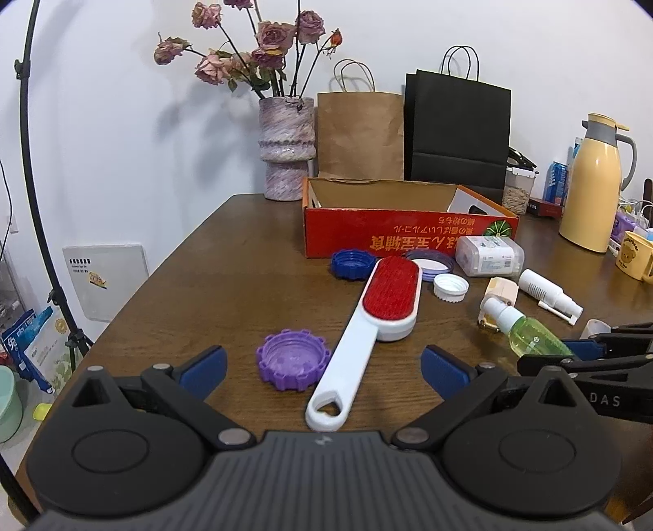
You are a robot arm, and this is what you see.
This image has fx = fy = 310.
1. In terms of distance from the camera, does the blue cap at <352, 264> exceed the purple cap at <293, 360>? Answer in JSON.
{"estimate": true}
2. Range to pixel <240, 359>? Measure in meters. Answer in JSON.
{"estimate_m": 0.240}
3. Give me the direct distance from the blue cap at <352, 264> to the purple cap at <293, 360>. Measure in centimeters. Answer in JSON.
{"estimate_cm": 17.4}
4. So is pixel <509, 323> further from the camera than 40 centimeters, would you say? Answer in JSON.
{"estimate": false}
